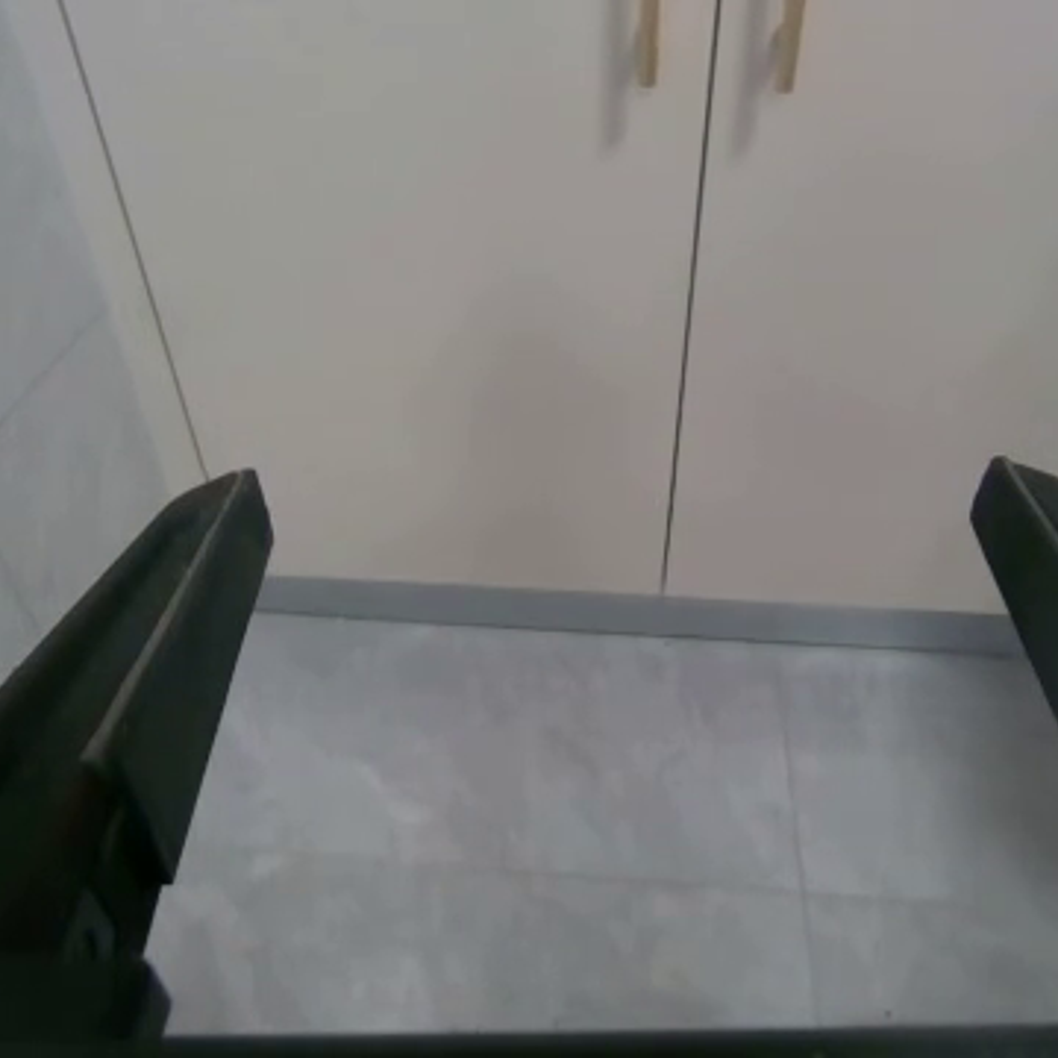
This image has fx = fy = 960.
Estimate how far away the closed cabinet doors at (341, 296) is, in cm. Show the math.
Real size ≈ 39.0 cm
Opposite edges: (151, 296), (686, 296)
Size in the image = 686 - 151 = 535 px
Distance from the camera = focal length · real size / size in the image = 960 · 39.0 / 535 = 70.0 cm
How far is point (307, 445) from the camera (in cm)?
79.4
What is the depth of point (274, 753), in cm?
89.2
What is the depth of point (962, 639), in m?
0.98
